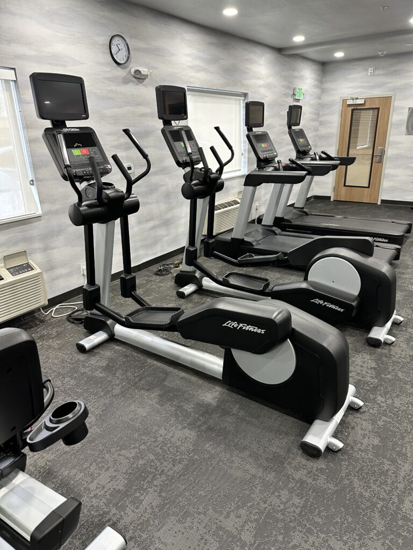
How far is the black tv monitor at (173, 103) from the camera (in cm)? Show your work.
Edge pixels: (170, 85), (170, 121)
Actual span ≈ 32.0 cm
Apparent span = 121 - 85 = 36 px
Focal length ≈ 380 px
Depth = focal length · actual span / apparent span = 380 · 32.0 / 36 = 337.8 cm
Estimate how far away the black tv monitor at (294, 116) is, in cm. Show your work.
Edge pixels: (293, 104), (291, 128)
Actual span ≈ 34.6 cm
Apparent span = √((293 - 291)² + (128 - 104)²) = 24 px
Depth = focal length · actual span / apparent span = 380 · 34.6 / 24 = 547.8 cm
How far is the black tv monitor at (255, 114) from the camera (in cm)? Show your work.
Edge pixels: (251, 100), (251, 130)
Actual span ≈ 34.9 cm
Apparent span = 130 - 100 = 30 px
Depth = focal length · actual span / apparent span = 380 · 34.9 / 30 = 442.1 cm
